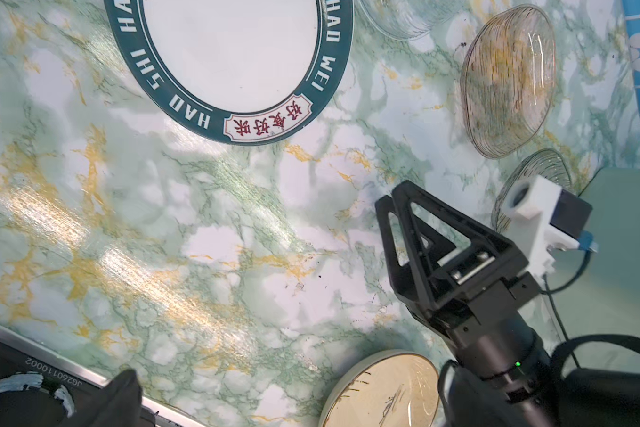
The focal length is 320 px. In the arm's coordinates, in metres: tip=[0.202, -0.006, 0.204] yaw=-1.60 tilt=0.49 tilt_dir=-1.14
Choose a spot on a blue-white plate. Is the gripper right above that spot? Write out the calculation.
Blue-white plate: pixel (230, 17)
Spot straight below the gripper: (189, 215)
Offset right in the image ~ 0.042 m
Offset up in the image ~ 0.143 m
Image right, in the arm's axes = (cos(yaw), sin(yaw)) = (cos(-1.60), sin(-1.60)) = (-0.029, -1.000)
Image up, in the arm's axes = (-sin(yaw), cos(yaw)) = (1.000, -0.029)
Move = offset right * image right + offset up * image up = 0.042 * (-0.029, -1.000) + 0.143 * (1.000, -0.029) = (0.142, -0.046) m
New position = tip + move = (0.202, -0.006) + (0.142, -0.046) = (0.344, -0.052) m
Length of the move = sqrt(0.142**2 + (-0.046)**2) = 0.149 m
Lined up (within 0.02 m)? 0.149 >= 0.02, so no
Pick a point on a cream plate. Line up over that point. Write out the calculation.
Cream plate: pixel (384, 399)
Spot straight below the gripper: (189, 215)
Offset right in the image ~ 0.225 m
Offset up in the image ~ -0.262 m
Image right, in the arm's axes = (cos(yaw), sin(yaw)) = (cos(-1.60), sin(-1.60)) = (-0.029, -1.000)
Image up, in the arm's axes = (-sin(yaw), cos(yaw)) = (1.000, -0.029)
Move = offset right * image right + offset up * image up = 0.225 * (-0.029, -1.000) + (-0.262) * (1.000, -0.029) = (-0.269, -0.217) m
New position = tip + move = (0.202, -0.006) + (-0.269, -0.217) = (-0.067, -0.223) m
Length of the move = sqrt((-0.269)**2 + (-0.217)**2) = 0.346 m
Lined up before moving (within 0.02 m)? 0.346 >= 0.02, so no
